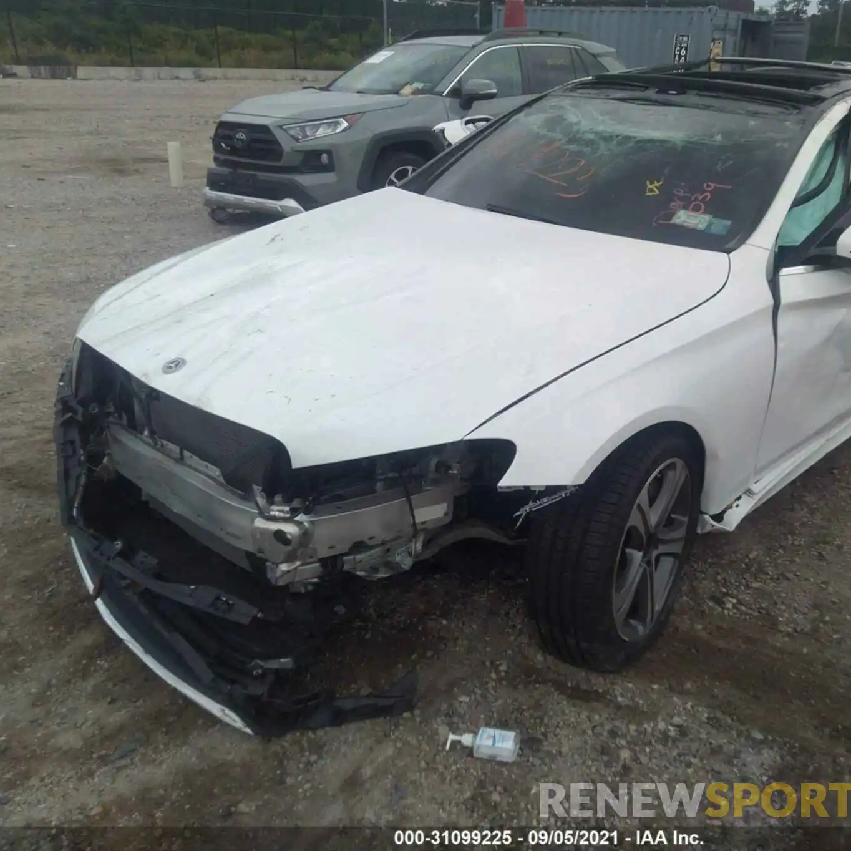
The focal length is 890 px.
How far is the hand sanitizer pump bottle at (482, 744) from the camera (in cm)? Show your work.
Edge pixels: (447, 737), (519, 748)
True span ≈ 20.1 cm
Apparent span = √((519 - 447)² + (748 - 737)²) = 73 px
Distance = focal length × true span / apparent span = 890 × 20.1 / 73 = 245.1 cm
